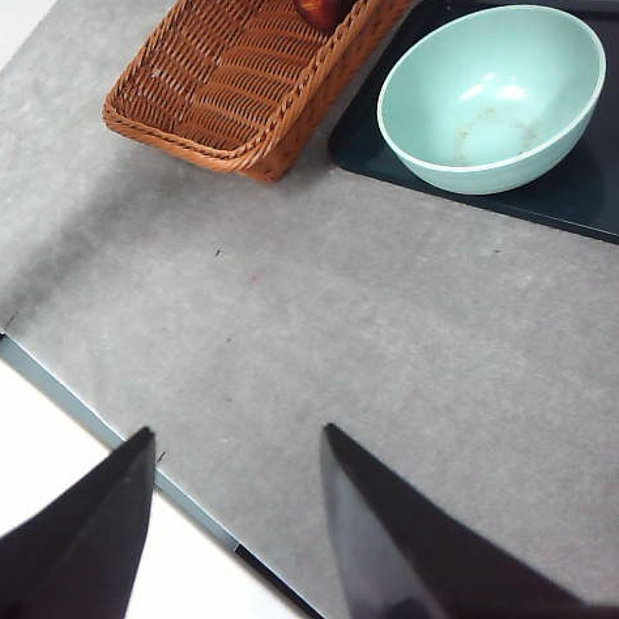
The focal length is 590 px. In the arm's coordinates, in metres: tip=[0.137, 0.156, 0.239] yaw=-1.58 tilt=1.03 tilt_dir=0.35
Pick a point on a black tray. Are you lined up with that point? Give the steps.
Black tray: pixel (588, 195)
Going straight down, the gripper lands at: (460, 578)
Error right in the picture ≈ 0.108 m
Error up in the picture ≈ 0.191 m
Picture right, in the arm's axes = (cos(yaw), sin(yaw)) = (cos(-1.58), sin(-1.58)) = (-0.009, -1.000)
Picture up, in the arm's axes = (-sin(yaw), cos(yaw)) = (1.000, -0.009)
Move = error right × picture right + error up × picture up = 0.108 × (-0.009, -1.000) + 0.191 × (1.000, -0.009) = (0.190, -0.110) m
Target = tip + move = (0.137, 0.156) + (0.190, -0.110) = (0.327, 0.046) m
Length of the move = √(0.190² + (-0.110)²) = 0.220 m
Lined up (within 0.02 m)? 0.220 ≥ 0.02, so no
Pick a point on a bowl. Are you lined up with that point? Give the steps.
Bowl: pixel (487, 102)
Going straight down, the gripper lands at: (460, 578)
Error right in the picture ≈ 0.073 m
Error up in the picture ≈ 0.278 m
Picture right, in the arm's axes = (cos(yaw), sin(yaw)) = (cos(-1.58), sin(-1.58)) = (-0.009, -1.000)
Picture up, in the arm's axes = (-sin(yaw), cos(yaw)) = (1.000, -0.009)
Move = error right × picture right + error up × picture up = 0.073 × (-0.009, -1.000) + 0.278 × (1.000, -0.009) = (0.277, -0.076) m
Target = tip + move = (0.137, 0.156) + (0.277, -0.076) = (0.414, 0.080) m
Length of the move = √(0.277² + (-0.076)²) = 0.287 m
Lined up (within 0.02 m)? 0.287 ≥ 0.02, so no
